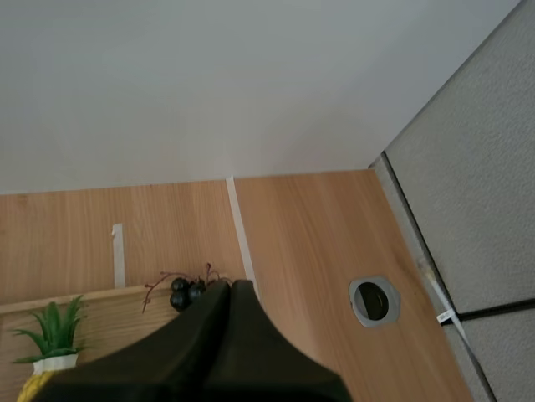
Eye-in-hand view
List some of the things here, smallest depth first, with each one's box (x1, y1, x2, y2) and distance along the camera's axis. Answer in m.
1. yellow toy pineapple: [13, 296, 81, 402]; 0.306 m
2. wooden tray: [0, 282, 177, 402]; 0.372 m

